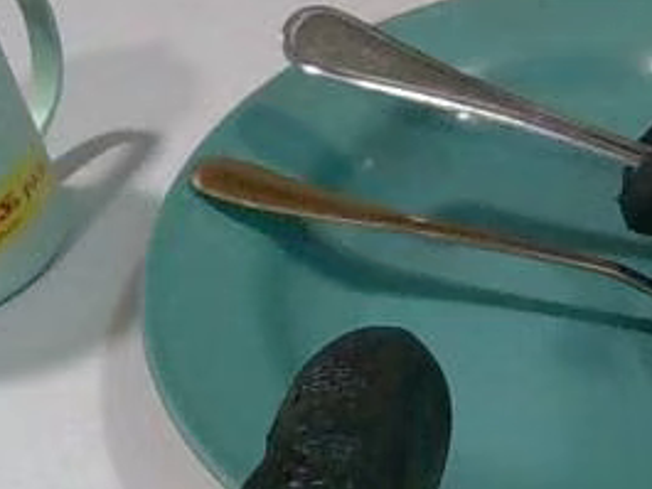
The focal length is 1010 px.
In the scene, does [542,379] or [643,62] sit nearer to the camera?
[542,379]

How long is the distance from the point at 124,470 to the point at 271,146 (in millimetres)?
97

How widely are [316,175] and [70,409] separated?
0.286 feet

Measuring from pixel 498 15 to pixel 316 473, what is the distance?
10.31 inches

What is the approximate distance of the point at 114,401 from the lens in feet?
0.826

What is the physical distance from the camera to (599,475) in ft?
0.657

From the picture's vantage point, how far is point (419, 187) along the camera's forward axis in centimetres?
27.9

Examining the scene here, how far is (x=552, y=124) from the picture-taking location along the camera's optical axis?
21.4cm

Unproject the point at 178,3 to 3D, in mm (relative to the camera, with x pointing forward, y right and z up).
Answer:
(417, -57, 95)

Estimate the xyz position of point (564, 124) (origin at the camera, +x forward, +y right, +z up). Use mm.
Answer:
(216, 52, 26)

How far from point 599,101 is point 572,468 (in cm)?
13.1

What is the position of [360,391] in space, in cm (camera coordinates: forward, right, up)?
(8.2, 0.3, -1.2)

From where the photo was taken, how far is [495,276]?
0.815 ft

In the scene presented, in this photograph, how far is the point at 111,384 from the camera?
25.7 centimetres

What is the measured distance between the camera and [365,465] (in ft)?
0.238

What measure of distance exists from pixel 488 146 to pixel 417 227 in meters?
0.058

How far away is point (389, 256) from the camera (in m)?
0.259

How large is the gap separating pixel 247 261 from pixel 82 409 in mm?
53

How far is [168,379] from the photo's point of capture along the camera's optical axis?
8.40 inches
